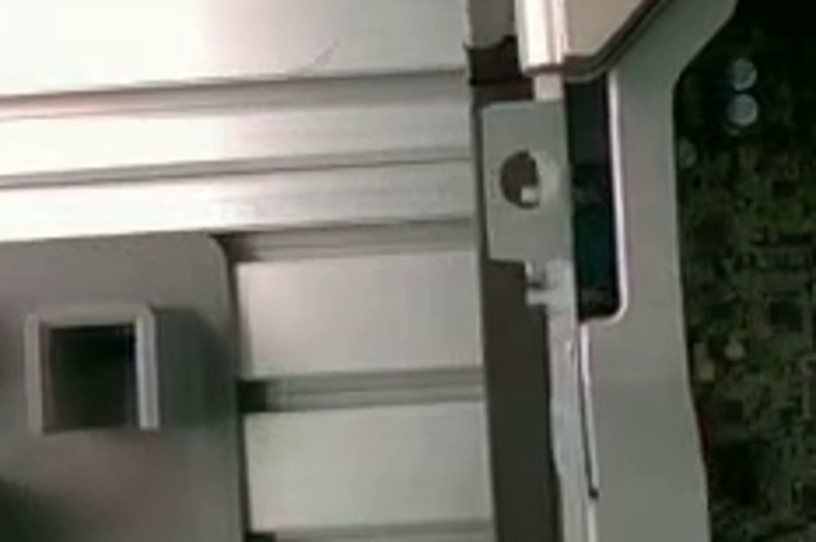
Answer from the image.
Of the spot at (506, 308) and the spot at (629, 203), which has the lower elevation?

the spot at (506, 308)

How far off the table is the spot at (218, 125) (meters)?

0.000 m

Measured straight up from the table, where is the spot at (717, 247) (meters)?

0.017 m

